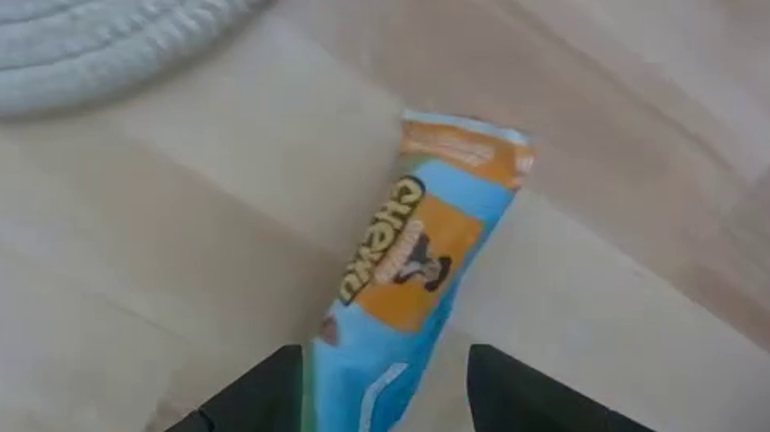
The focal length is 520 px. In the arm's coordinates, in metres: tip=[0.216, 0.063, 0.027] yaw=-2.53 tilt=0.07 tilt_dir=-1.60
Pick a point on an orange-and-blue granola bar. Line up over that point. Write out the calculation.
Orange-and-blue granola bar: pixel (417, 290)
Going straight down, the gripper lands at: (380, 338)
Gap right in the picture ≈ 0.008 m
Gap up in the picture ≈ 0.011 m
Picture right, in the arm's axes = (cos(yaw), sin(yaw)) = (cos(-2.53), sin(-2.53)) = (-0.819, -0.574)
Picture up, in the arm's axes = (-sin(yaw), cos(yaw)) = (0.574, -0.819)
Move = gap right × picture right + gap up × picture up = 0.008 × (-0.819, -0.574) + 0.011 × (0.574, -0.819) = (0.000, -0.014) m
New position = tip + move = (0.216, 0.063) + (0.000, -0.014) = (0.216, 0.049) m
Length of the move = √(0.000² + (-0.014)²) = 0.014 m
Lined up already (within 0.02 m)? 0.014 < 0.02, so yes
